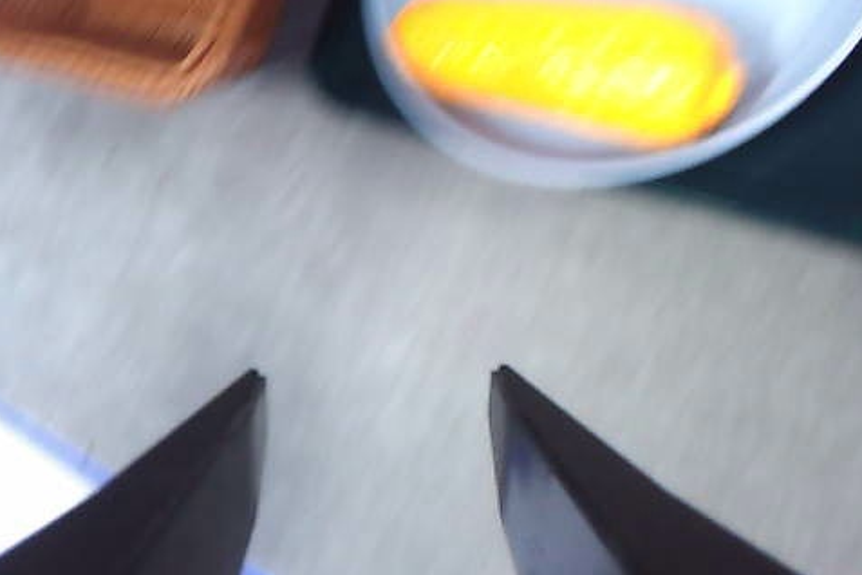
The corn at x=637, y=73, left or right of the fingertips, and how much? right by 8.6 cm
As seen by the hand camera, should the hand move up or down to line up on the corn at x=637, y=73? up
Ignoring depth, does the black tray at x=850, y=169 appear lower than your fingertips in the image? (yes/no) no
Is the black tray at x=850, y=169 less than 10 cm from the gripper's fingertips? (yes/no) no
